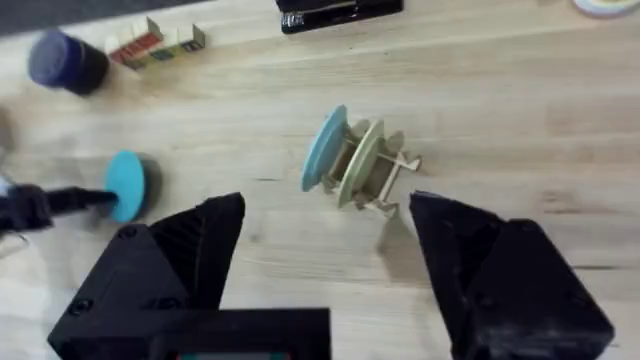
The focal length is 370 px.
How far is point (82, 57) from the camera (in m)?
0.632
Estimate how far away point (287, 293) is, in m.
0.490
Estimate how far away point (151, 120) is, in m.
0.623
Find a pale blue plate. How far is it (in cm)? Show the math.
Location: (327, 143)
Endpoints: (304, 191), (345, 108)
Apparent span = √((345 - 304)² + (191 - 108)²) = 93 px
Actual span ≈ 10.8 cm
Depth = focal length × actual span / apparent span = 370 × 10.8 / 93 = 43.0 cm
